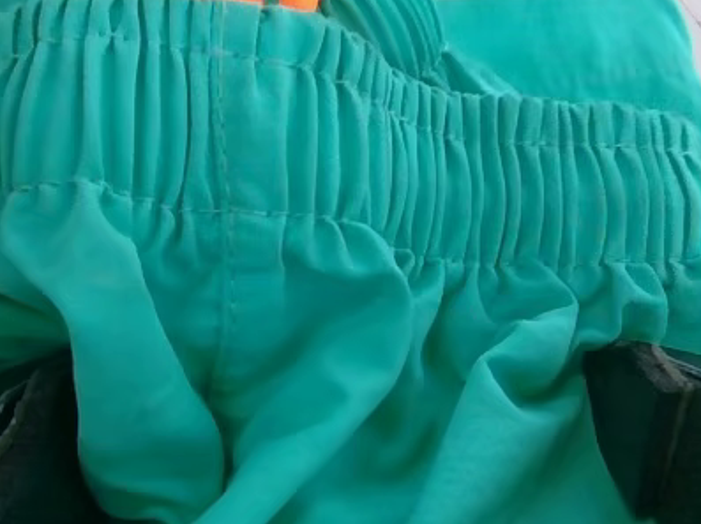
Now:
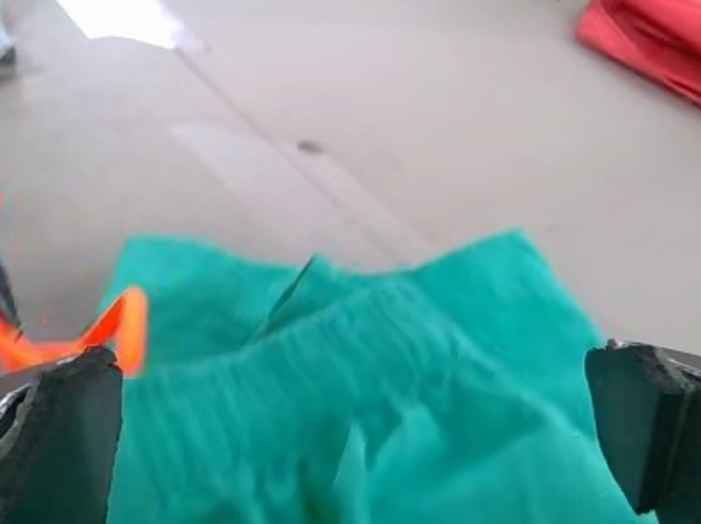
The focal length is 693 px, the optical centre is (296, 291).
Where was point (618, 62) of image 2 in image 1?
out of view
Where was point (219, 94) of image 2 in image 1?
out of view
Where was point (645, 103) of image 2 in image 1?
out of view
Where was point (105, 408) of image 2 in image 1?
on the gripper
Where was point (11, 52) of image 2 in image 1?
out of view
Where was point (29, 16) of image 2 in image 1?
out of view
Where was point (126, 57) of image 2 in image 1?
out of view
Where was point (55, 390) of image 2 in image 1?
on the gripper
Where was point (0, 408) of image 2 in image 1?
on the gripper
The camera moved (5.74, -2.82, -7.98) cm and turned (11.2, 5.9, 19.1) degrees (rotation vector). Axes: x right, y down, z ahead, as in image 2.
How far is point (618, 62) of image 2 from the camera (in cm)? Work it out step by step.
In image 1: out of view, so can't triangulate
Depth ≈ 42.5 cm
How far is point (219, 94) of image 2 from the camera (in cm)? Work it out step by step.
In image 1: out of view, so can't triangulate
Depth ≈ 37.2 cm
